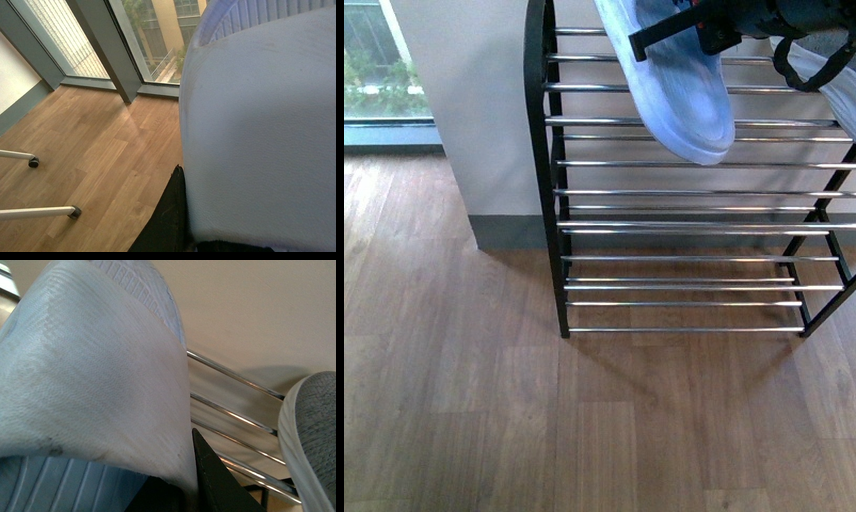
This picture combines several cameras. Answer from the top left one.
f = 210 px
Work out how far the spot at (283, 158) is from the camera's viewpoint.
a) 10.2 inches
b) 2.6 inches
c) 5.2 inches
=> b) 2.6 inches
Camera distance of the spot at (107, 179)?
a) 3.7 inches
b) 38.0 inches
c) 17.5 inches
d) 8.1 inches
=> b) 38.0 inches
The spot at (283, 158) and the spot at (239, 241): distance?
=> 1.1 inches
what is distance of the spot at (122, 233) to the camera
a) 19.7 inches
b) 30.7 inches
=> b) 30.7 inches
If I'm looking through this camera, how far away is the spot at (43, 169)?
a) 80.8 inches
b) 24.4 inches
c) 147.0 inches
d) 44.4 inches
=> d) 44.4 inches
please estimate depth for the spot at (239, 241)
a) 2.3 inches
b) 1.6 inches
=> a) 2.3 inches
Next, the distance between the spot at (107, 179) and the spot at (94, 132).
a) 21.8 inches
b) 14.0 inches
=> b) 14.0 inches
